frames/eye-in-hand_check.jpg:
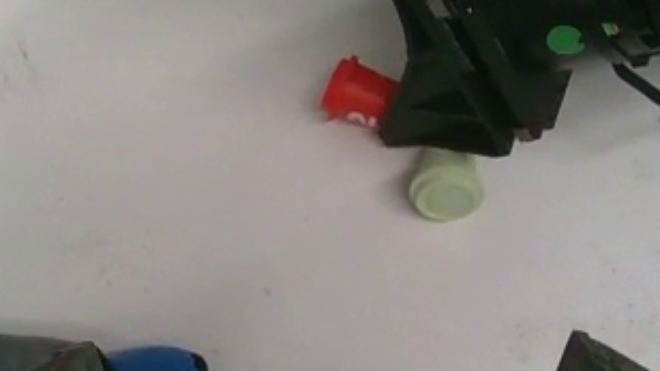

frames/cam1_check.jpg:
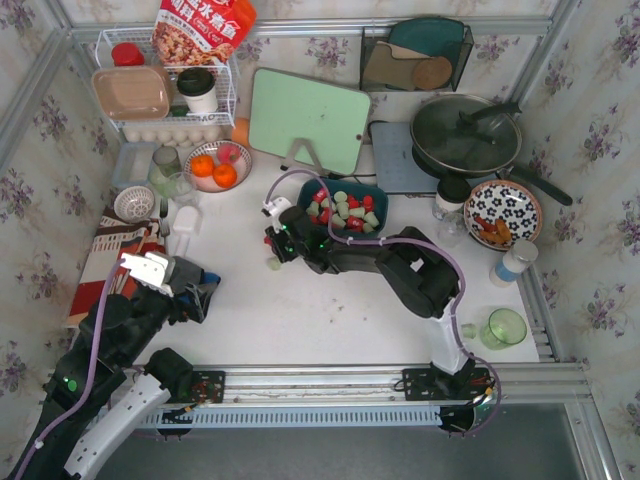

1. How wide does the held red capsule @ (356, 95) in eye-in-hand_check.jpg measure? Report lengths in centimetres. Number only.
3.4
